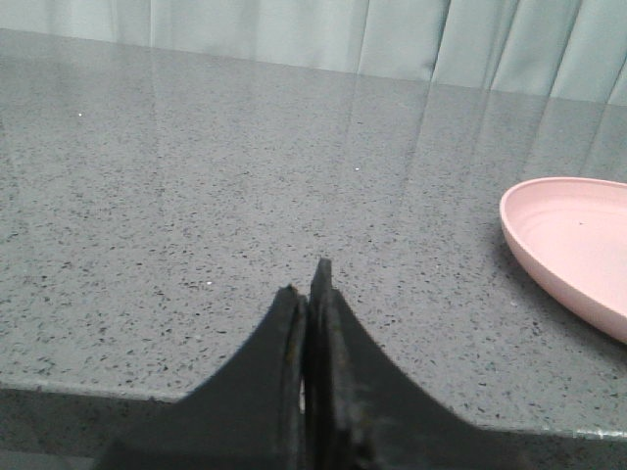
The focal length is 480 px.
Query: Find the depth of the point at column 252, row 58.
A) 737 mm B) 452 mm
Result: A
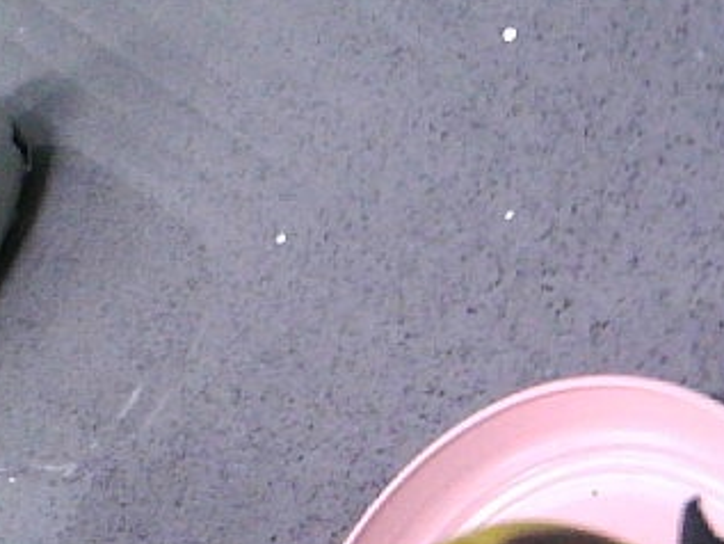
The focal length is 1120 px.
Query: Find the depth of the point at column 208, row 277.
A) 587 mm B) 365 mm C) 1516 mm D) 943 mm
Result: A
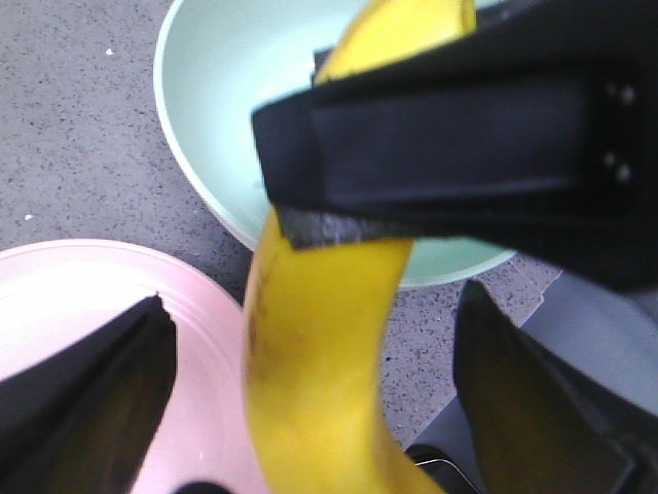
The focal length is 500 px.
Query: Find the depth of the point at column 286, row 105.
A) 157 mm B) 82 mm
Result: B
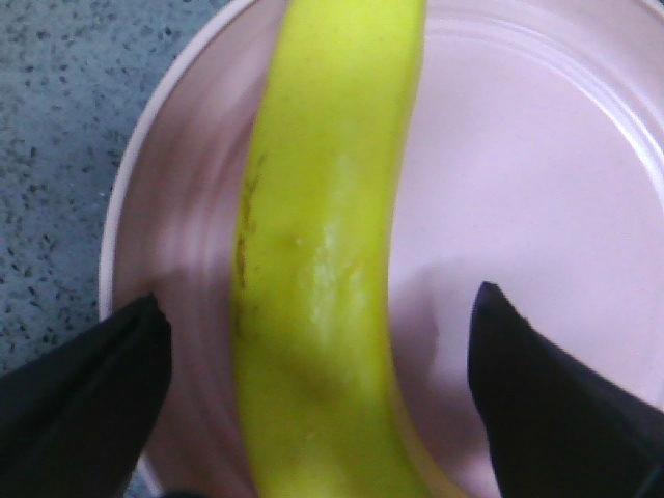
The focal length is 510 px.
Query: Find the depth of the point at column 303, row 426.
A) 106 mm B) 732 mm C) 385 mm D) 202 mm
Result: A
